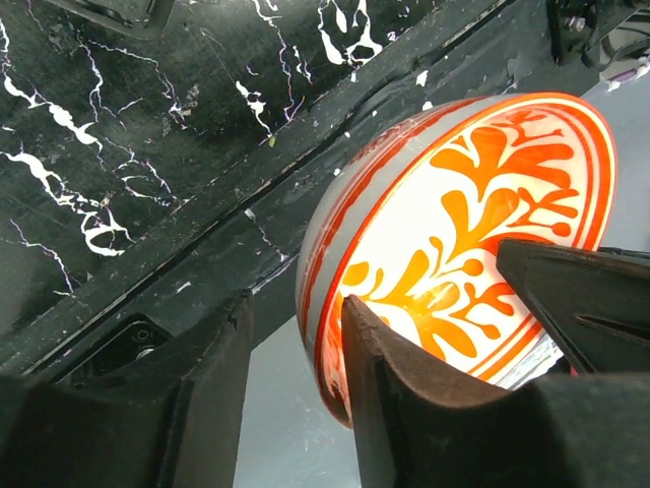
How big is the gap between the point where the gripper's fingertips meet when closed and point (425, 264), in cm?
5.8

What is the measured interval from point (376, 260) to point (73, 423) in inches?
5.16

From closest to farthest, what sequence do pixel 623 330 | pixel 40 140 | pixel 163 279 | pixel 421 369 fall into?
pixel 421 369 < pixel 623 330 < pixel 40 140 < pixel 163 279

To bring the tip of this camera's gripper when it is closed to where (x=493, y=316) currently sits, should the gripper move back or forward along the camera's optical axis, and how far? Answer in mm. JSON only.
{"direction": "forward", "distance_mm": 28}

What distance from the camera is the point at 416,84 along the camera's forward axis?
0.348m

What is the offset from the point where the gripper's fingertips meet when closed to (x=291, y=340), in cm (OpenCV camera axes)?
(-2.2, 7.3, 27.0)

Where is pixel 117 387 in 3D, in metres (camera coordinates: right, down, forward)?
(-0.033, 0.023, 0.067)

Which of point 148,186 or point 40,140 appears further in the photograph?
point 148,186

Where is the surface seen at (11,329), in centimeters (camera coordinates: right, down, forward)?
(-21.5, 5.9, 28.7)

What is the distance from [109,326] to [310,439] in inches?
11.79

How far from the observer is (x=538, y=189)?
0.159 m

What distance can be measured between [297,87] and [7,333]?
0.261 m

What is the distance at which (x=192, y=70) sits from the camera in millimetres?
263

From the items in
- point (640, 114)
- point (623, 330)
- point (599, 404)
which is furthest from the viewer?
point (640, 114)

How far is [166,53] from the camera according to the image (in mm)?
252

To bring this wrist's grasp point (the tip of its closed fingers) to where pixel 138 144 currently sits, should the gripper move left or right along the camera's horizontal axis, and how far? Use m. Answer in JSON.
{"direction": "left", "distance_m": 0.107}

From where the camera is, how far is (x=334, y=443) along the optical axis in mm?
550

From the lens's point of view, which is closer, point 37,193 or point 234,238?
point 37,193

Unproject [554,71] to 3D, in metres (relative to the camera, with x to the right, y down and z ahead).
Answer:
(0.207, -0.156, 0.406)

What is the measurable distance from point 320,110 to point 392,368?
0.268 meters

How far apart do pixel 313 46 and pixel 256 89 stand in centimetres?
4.8

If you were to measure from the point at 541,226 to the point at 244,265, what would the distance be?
0.788ft

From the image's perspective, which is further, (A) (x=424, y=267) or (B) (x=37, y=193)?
(B) (x=37, y=193)

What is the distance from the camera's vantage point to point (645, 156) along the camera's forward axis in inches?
21.68

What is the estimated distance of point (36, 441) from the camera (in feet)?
0.112

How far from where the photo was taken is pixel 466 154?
15.3 cm

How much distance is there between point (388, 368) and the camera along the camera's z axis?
83 mm
